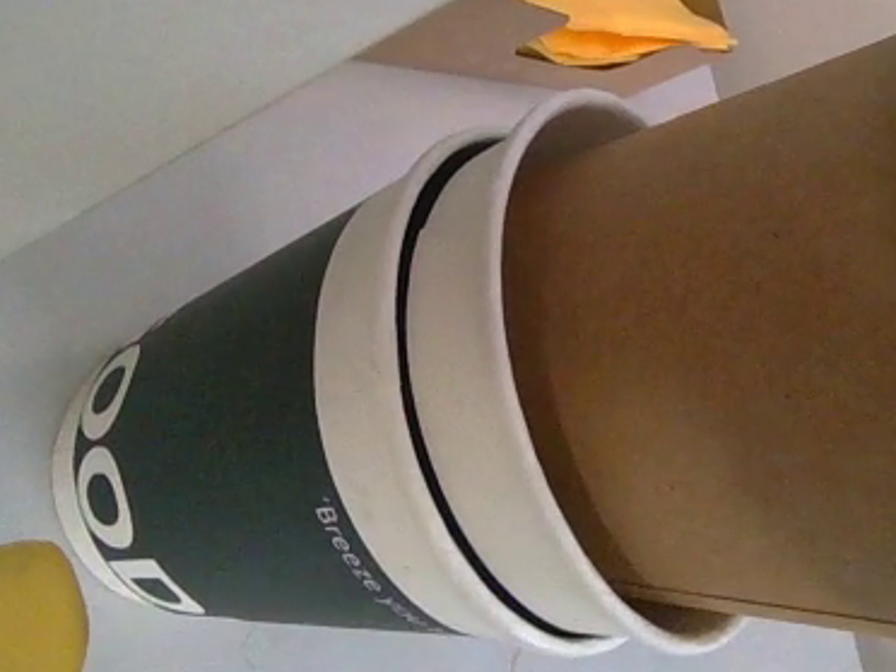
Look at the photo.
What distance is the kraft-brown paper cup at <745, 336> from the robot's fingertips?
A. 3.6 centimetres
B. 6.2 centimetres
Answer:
A.
